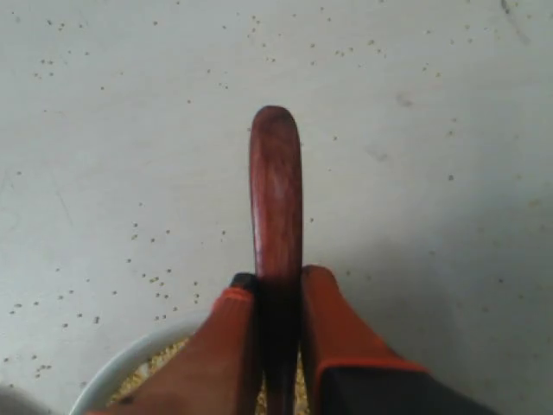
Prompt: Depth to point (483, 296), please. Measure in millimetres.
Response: 173 millimetres

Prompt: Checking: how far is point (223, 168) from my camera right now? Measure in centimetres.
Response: 19.5 centimetres

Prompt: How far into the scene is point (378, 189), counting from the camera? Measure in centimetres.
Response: 18.4 centimetres

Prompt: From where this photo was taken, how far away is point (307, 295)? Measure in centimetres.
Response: 10.1 centimetres

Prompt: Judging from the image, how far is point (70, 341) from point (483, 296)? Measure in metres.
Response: 0.180 metres

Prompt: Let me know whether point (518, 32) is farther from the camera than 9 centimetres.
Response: yes

